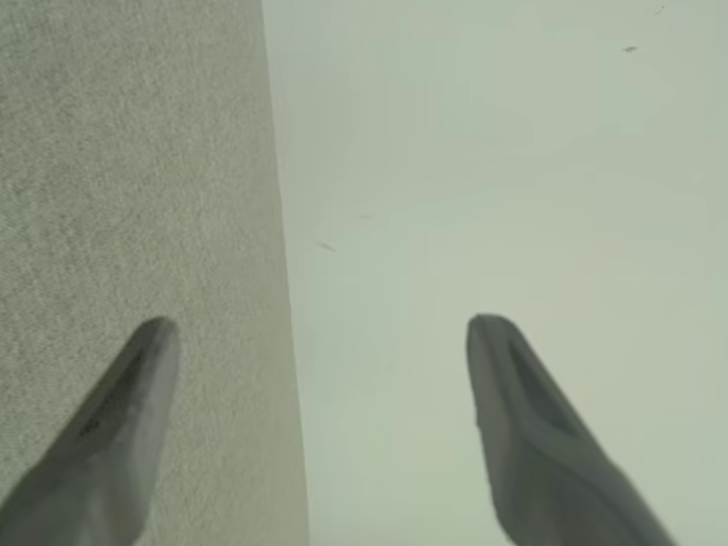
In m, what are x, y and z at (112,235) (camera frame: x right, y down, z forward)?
(-0.077, -0.011, 0.214)

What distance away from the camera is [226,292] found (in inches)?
13.09

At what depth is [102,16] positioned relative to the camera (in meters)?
0.210

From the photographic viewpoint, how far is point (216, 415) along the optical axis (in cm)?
31.8

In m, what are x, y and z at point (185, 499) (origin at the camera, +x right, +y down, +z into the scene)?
(-0.072, 0.091, 0.277)

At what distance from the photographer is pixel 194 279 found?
0.283 metres

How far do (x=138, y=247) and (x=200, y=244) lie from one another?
6.1 centimetres

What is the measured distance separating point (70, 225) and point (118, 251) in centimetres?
2.8

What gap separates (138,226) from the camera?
0.231m

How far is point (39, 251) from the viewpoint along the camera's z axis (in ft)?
0.577

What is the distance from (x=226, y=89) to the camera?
338mm

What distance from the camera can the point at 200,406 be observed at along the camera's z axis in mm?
290

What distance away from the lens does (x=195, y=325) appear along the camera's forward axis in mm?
285

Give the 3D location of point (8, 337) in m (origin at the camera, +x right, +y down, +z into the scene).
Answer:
(-0.085, 0.015, 0.165)
